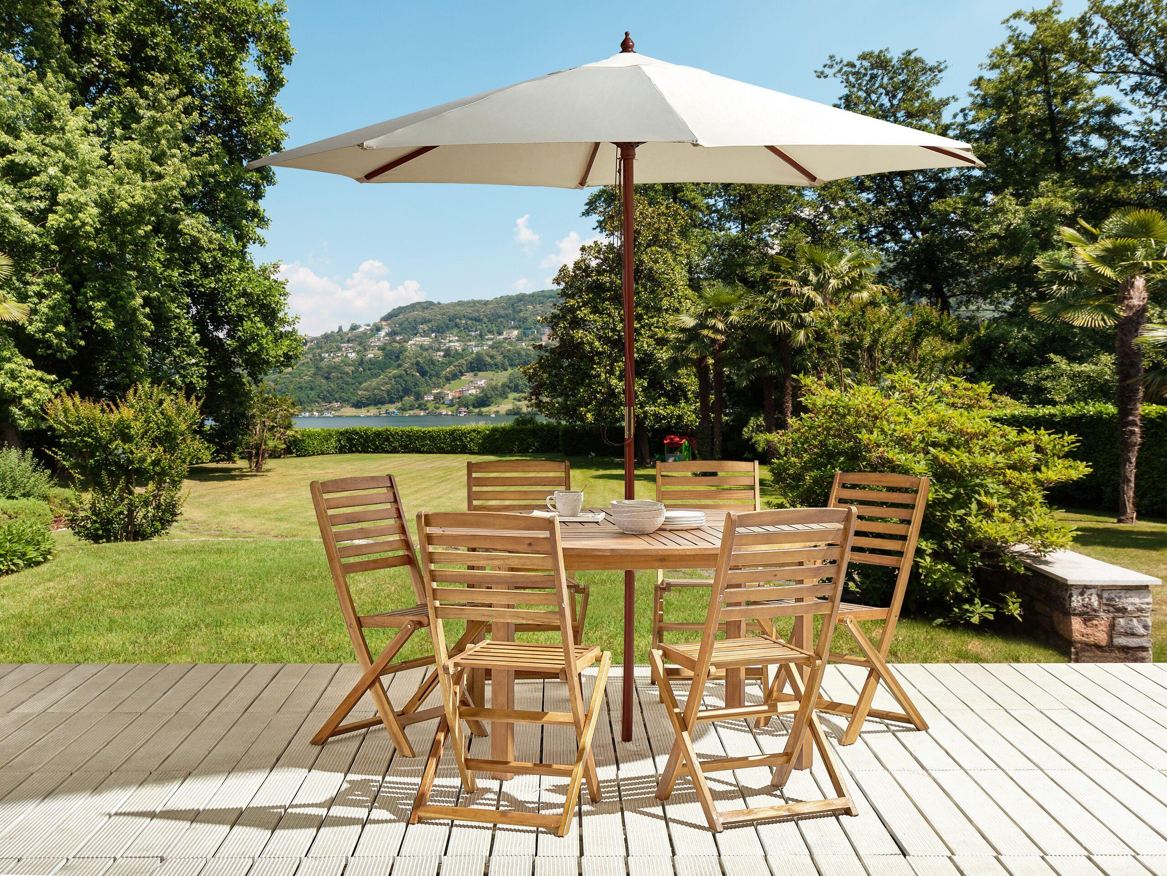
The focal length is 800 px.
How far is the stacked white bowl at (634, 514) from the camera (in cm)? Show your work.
Edges: (610, 512), (665, 512)
Real span ≈ 19.8 cm
Apparent span = 665 - 610 = 55 px
Distance = focal length · real span / apparent span = 800 · 19.8 / 55 = 288.0 cm
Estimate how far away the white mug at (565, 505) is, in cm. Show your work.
Edges: (546, 497), (583, 497)
Real span ≈ 15.0 cm
Apparent span = 583 - 546 = 37 px
Distance = focal length · real span / apparent span = 800 · 15.0 / 37 = 324.3 cm
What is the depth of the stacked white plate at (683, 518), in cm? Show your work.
Edges: (663, 519), (706, 520)
Real span ≈ 16.5 cm
Apparent span = √((706 - 663)² + (520 - 519)²) = 43 px
Distance = focal length · real span / apparent span = 800 · 16.5 / 43 = 307.0 cm
